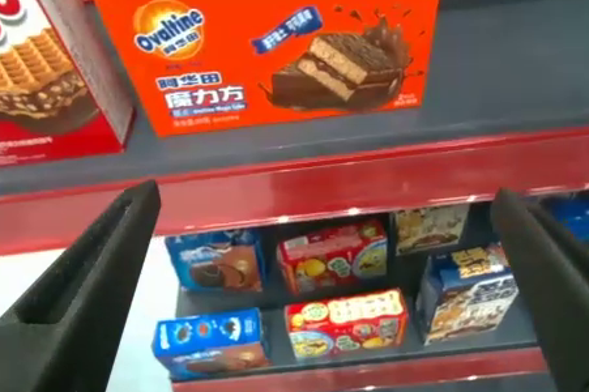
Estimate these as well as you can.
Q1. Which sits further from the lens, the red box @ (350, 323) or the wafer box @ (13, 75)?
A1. Probably the red box.

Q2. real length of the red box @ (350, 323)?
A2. I'd put the red box @ (350, 323) at 6.0 in.

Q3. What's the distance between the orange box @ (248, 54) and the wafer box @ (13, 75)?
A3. Straight line: 5.3 in.

